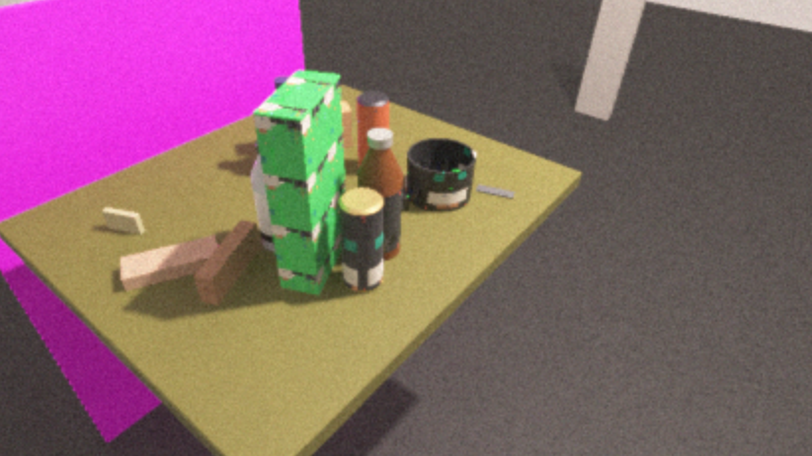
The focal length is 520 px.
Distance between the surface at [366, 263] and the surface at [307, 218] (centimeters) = 9.9
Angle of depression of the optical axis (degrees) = 38
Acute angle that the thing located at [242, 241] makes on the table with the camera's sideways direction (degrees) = 76
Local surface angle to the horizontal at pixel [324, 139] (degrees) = 90
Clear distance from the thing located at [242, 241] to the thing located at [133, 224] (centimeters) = 15.8
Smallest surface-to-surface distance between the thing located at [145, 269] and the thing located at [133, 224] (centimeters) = 7.1
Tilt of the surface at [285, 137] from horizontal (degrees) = 90
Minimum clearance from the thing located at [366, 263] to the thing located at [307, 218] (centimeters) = 2.0
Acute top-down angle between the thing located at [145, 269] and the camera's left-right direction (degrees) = 25
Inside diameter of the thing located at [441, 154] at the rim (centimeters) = 10.2
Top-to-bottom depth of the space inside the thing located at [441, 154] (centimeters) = 6.9
